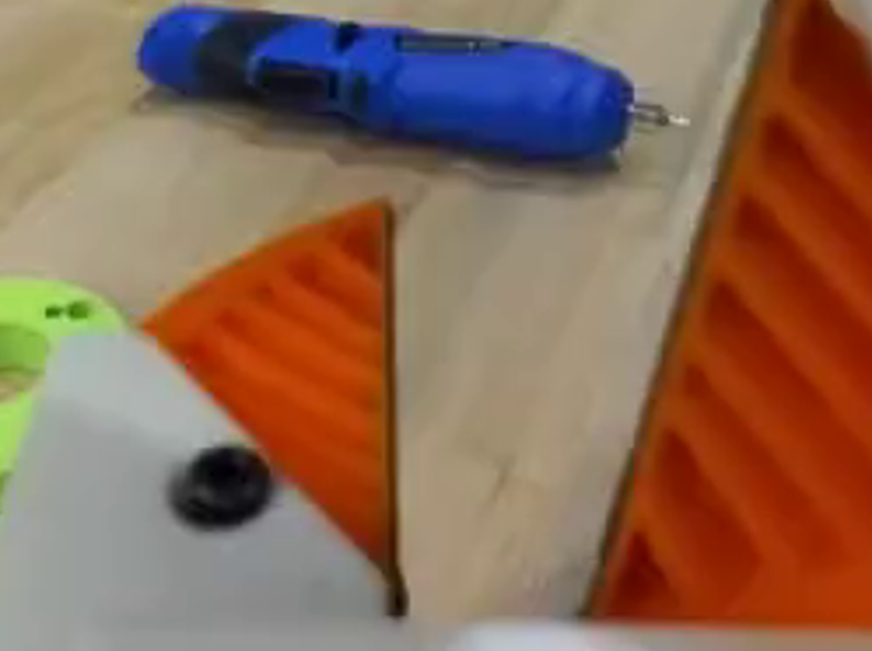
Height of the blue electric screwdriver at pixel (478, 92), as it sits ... 4.4 centimeters
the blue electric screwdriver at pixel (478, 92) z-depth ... 49.4 centimeters
